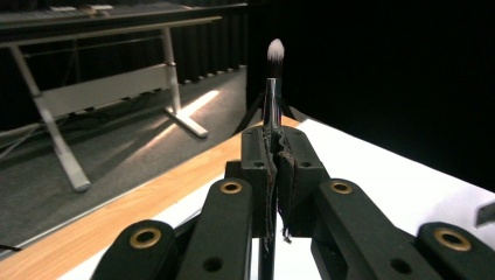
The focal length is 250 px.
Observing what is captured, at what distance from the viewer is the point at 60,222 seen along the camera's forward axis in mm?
1084

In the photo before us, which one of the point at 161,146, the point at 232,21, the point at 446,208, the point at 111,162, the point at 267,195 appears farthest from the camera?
the point at 232,21

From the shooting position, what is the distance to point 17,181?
1276 mm

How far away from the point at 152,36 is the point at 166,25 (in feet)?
2.712

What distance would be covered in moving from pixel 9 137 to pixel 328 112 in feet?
6.347

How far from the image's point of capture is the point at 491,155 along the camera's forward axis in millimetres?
802

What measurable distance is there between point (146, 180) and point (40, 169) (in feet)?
1.938

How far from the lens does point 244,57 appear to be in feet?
9.164

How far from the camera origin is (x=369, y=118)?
1107 millimetres

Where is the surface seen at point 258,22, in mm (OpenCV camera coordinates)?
(60, -644, 1383)

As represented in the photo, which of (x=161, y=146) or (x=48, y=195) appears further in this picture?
(x=161, y=146)

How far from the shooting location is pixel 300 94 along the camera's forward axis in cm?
142.5

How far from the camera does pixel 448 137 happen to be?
0.878m

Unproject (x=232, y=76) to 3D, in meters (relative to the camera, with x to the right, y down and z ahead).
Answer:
(-0.150, -0.655, 2.596)

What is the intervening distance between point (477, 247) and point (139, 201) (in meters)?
0.464

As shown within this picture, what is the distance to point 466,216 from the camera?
40.9 cm

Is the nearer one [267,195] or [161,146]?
[267,195]

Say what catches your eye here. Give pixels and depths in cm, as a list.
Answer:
- brush (273, 88): 11.6 cm
